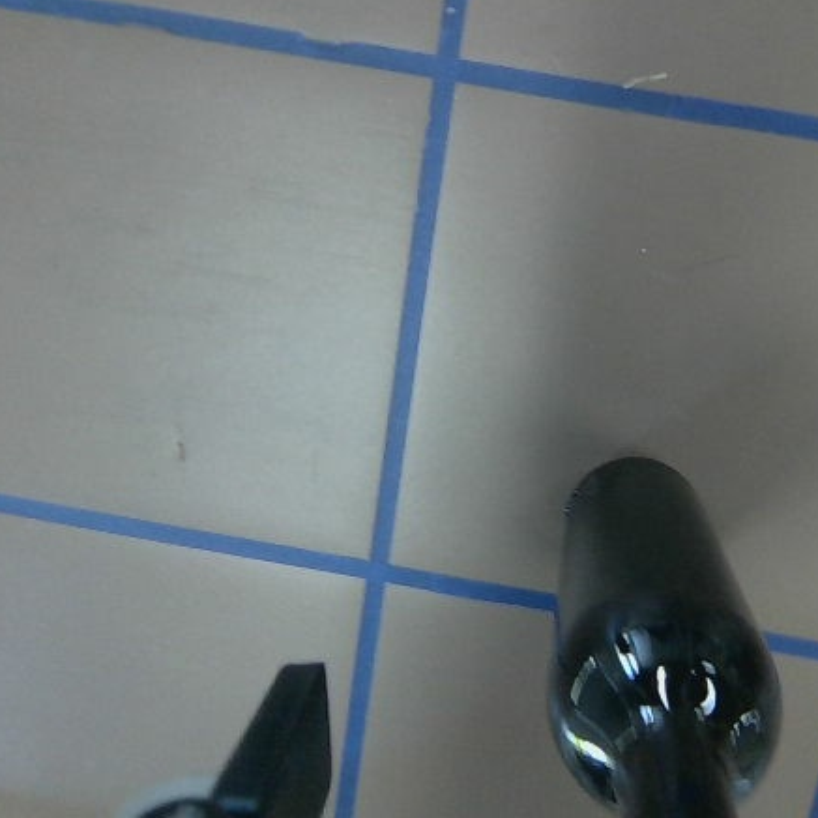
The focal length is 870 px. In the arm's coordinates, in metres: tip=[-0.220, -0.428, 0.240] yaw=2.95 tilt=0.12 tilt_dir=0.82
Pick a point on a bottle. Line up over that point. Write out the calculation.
Bottle: at (656, 652)
Spot straight below the gripper: (579, 387)
Gap right in the image ≈ 0.022 m
Gap up in the image ≈ -0.046 m
Image right, in the arm's axes = (cos(yaw), sin(yaw)) = (cos(2.95), sin(2.95)) = (-0.982, 0.190)
Image up, in the arm's axes = (-sin(yaw), cos(yaw)) = (-0.190, -0.982)
Move = gap right × image right + gap up × image up = 0.022 × (-0.982, 0.190) + (-0.046) × (-0.190, -0.982) = (-0.013, 0.049) m
Target = tip + move = (-0.220, -0.428) + (-0.013, 0.049) = (-0.233, -0.379) m
Length of the move = √((-0.013)² + 0.049²) = 0.051 m
Lined up before moving (within 0.02 m)? 0.051 ≥ 0.02, so no
